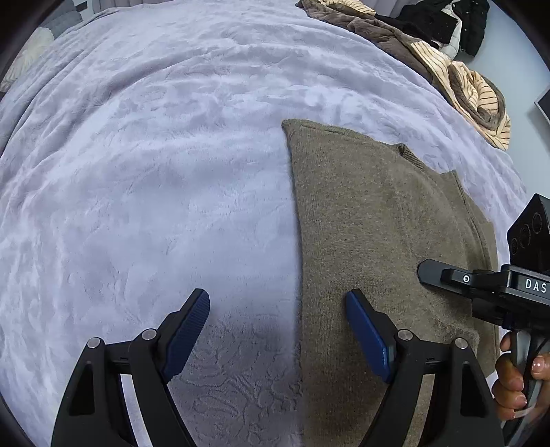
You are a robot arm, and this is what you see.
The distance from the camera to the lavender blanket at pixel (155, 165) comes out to 16.3 cm.
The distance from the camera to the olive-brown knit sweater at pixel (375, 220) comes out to 15.4 cm.
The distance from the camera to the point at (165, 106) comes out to 18.3 cm.
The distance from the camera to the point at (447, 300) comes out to 13.3 cm.
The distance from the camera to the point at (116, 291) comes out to 13.2 cm.
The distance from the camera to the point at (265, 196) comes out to 17.3 cm.
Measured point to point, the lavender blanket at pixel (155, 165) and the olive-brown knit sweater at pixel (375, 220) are 19.4 cm apart.
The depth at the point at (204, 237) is 15.7 cm.
